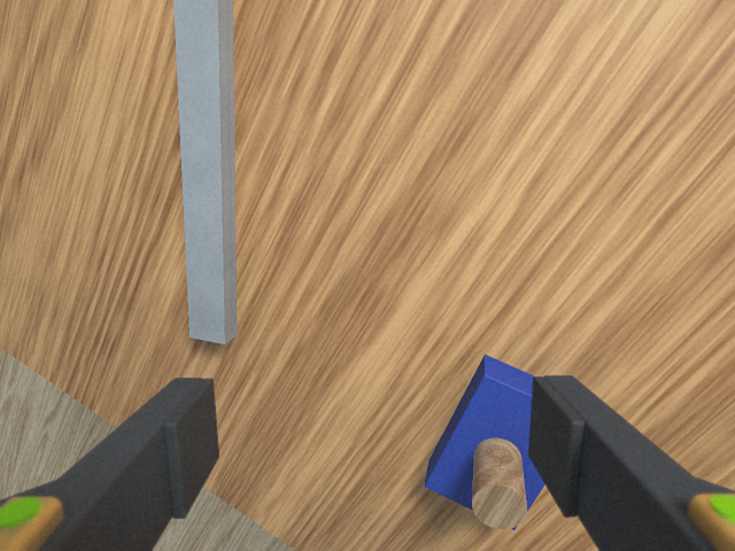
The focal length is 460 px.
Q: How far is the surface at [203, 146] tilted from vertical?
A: about 90 deg
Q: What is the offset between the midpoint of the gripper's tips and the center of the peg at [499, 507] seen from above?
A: about 0.094m
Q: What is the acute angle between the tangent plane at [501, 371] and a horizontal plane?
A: about 90 deg
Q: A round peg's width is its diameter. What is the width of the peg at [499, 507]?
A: about 0.022m
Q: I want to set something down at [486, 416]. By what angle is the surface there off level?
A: about 0 deg
